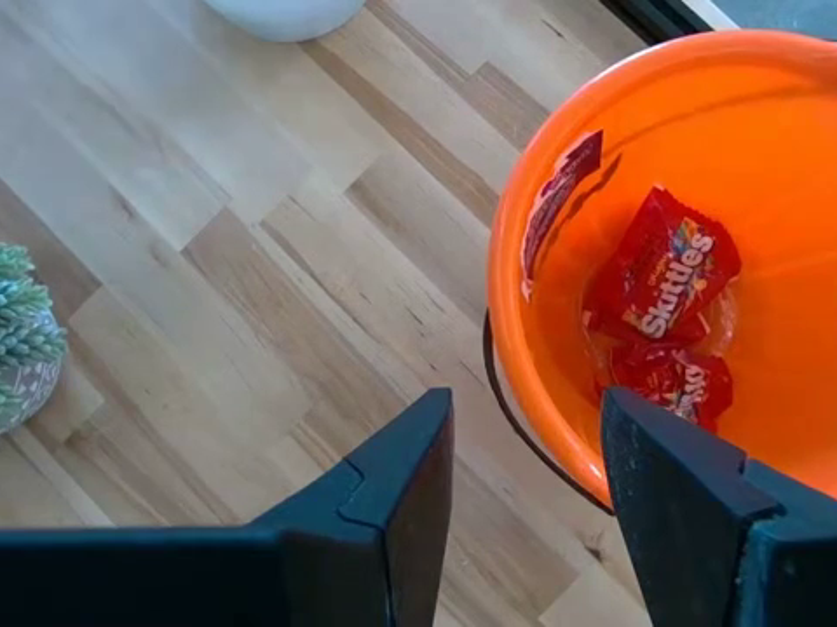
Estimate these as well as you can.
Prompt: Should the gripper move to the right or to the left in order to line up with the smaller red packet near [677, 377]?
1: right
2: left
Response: 1

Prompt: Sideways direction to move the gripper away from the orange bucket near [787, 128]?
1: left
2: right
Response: 1

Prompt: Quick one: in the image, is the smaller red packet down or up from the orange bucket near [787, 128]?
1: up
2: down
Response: 2

